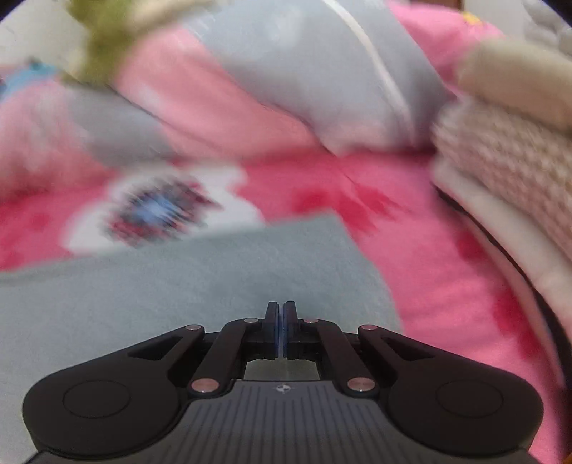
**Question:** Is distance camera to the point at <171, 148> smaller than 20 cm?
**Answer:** no

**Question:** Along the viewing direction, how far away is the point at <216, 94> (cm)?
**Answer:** Roughly 27 cm.

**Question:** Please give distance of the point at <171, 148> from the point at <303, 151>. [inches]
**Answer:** The distance is about 7 in.

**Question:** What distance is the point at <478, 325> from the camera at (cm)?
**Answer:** Roughly 15 cm.

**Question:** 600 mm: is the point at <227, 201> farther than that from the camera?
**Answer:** no

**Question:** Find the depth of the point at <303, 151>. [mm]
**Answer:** Approximately 345 mm.

